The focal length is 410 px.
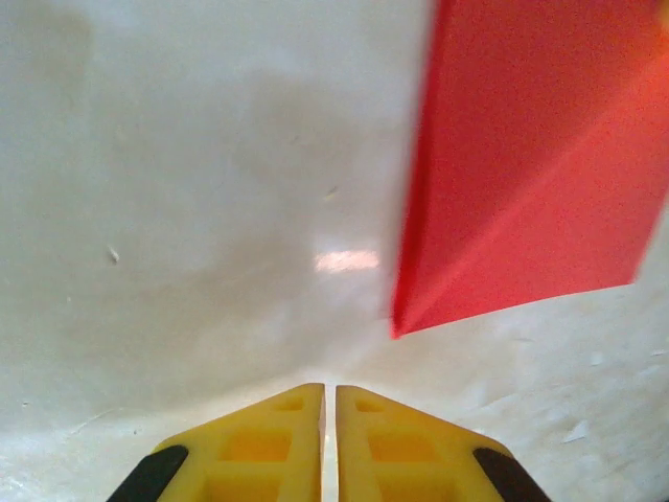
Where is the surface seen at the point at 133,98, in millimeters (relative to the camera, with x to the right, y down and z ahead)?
(-31, -25, 65)

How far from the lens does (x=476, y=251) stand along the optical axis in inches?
4.18

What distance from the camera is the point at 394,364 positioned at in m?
0.11

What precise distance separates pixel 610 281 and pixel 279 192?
0.12 m

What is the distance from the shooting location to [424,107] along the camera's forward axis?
0.08 metres

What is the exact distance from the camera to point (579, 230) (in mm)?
118

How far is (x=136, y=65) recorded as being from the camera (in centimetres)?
6.3

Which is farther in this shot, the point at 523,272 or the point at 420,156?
the point at 523,272

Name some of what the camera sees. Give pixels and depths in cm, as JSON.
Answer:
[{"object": "paper", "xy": [533, 157], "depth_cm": 10.0}]

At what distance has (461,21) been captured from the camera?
7.8 centimetres

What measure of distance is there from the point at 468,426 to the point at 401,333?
0.06 m

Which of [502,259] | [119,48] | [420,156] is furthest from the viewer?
[502,259]

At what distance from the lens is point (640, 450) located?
8.26 inches

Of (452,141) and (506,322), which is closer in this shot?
(452,141)

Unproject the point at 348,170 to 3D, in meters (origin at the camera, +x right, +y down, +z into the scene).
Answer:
(0.004, -0.017, 0.084)

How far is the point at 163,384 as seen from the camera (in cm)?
9.0

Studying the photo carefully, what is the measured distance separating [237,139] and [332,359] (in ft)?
0.20

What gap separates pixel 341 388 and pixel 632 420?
0.18m
